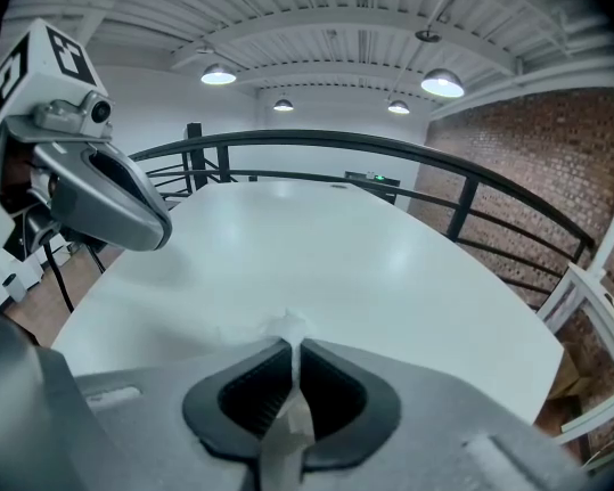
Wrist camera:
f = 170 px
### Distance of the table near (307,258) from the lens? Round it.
About 22 cm

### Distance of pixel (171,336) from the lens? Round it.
About 11 cm

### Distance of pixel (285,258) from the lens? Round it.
About 22 cm

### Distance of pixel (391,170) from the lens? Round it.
About 477 cm

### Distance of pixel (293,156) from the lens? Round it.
About 517 cm

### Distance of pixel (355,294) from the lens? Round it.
About 17 cm

